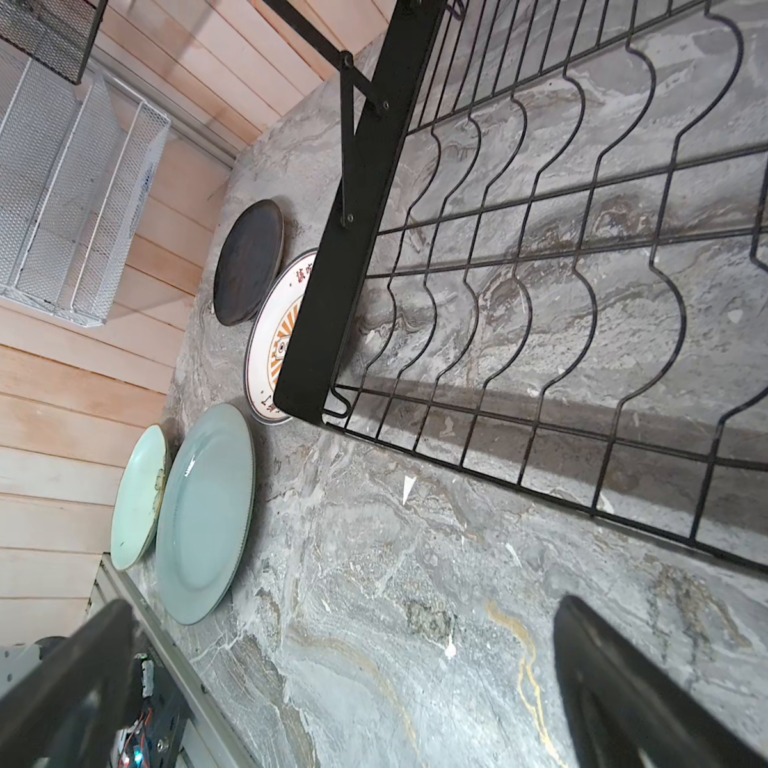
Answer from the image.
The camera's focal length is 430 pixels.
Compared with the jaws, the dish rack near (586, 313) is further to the right in the image.
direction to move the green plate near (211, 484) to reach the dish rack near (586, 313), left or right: right
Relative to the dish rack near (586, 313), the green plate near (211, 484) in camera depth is farther.
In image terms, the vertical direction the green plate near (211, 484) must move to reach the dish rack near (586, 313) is up.
